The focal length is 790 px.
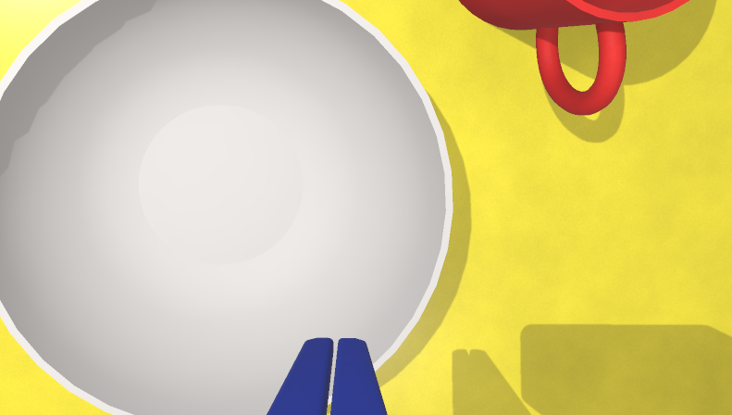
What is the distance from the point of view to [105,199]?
34.9 cm

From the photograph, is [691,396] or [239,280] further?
[691,396]

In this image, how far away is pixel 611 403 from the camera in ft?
1.40

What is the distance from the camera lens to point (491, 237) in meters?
0.40

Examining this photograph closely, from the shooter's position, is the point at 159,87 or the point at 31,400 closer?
the point at 159,87

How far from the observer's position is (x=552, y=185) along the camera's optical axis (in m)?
0.40

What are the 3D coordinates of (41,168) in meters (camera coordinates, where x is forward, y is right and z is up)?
(0.321, -0.133, 0.016)

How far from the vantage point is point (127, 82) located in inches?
13.17

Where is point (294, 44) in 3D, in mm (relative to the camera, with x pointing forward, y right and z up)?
(334, -30, 69)

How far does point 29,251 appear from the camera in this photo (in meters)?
0.32

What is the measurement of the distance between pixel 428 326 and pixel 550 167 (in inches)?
3.94

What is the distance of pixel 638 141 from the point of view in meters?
0.40

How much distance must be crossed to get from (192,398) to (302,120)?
0.13 metres

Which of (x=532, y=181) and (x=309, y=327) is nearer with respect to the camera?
(x=309, y=327)

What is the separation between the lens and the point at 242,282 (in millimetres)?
370

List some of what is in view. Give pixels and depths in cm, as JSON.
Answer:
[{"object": "bowl", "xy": [206, 195], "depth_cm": 36.1}]

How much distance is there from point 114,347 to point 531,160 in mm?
214

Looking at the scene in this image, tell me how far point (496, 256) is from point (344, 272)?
8.4 centimetres
